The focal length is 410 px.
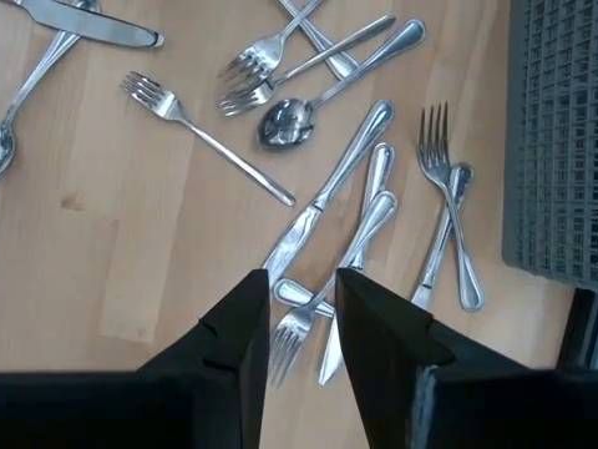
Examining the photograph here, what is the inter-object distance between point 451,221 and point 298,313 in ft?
0.530

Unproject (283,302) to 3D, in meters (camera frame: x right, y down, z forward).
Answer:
(-0.014, 0.068, 0.354)

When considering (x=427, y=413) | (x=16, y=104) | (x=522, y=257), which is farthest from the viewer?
(x=522, y=257)

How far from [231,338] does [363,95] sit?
324 mm

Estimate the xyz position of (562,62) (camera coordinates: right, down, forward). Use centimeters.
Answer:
(19.9, -12.2, 32.1)

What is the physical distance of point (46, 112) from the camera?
305 mm

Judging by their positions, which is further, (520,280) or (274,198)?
(520,280)

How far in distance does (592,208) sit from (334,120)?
0.199 metres

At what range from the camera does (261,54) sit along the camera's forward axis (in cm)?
33.2

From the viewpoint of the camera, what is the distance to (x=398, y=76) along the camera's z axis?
14.19 inches

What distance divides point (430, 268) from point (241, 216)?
0.579 ft

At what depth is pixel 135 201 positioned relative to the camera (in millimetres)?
324

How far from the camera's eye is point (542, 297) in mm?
405

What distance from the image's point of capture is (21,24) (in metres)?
0.296

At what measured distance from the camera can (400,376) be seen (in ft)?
0.225

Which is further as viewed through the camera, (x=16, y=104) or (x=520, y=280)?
(x=520, y=280)

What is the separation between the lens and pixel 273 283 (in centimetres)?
34.9
